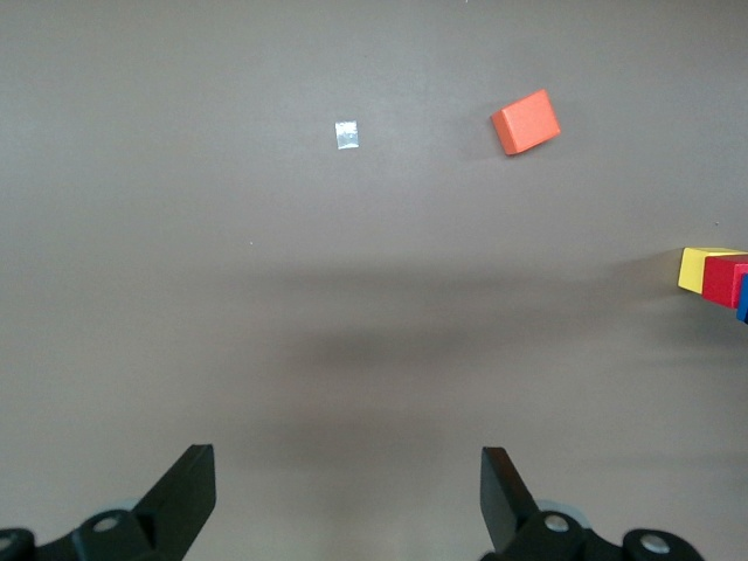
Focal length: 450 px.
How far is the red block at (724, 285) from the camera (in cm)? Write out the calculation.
Actual span ~ 5.4 cm
Endpoints: (723, 304), (727, 254)
Span in pixels = sqrt((727 - 723)**2 + (304 - 254)**2) = 50 px
Distance from the camera = focal length * actual span / span in pixels = 450 * 5.4 / 50 = 48.6 cm
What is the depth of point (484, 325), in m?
0.573
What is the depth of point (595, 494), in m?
0.624
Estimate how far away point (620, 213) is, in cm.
54.1
